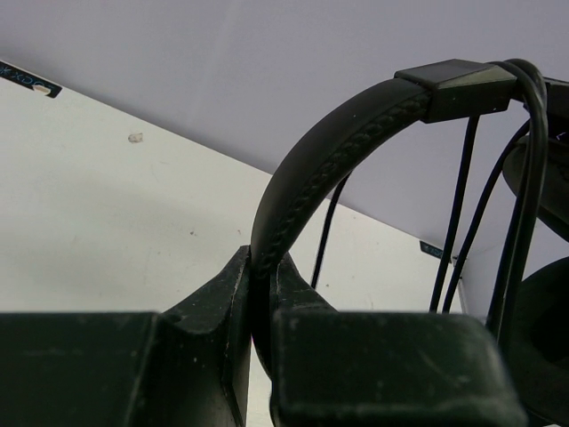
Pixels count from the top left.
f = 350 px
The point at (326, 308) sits 8.0 centimetres from the camera.
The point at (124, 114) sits 68.1 centimetres from the camera.
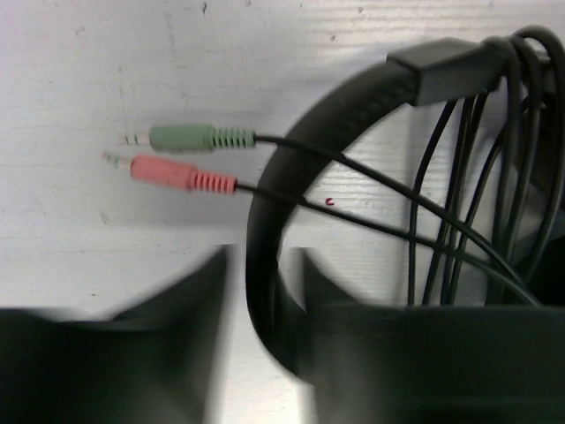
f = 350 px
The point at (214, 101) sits 14.9 centimetres from the camera.
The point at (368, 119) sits 9.7 centimetres from the camera.
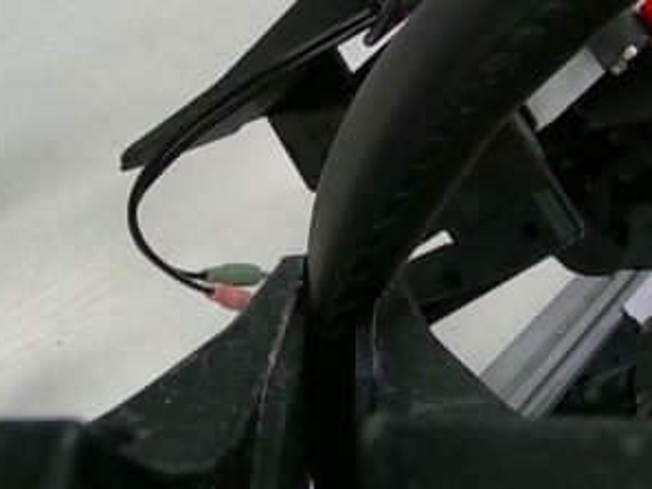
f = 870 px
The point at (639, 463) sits 3.2 centimetres from the camera.
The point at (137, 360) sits 53.1 centimetres from the camera.
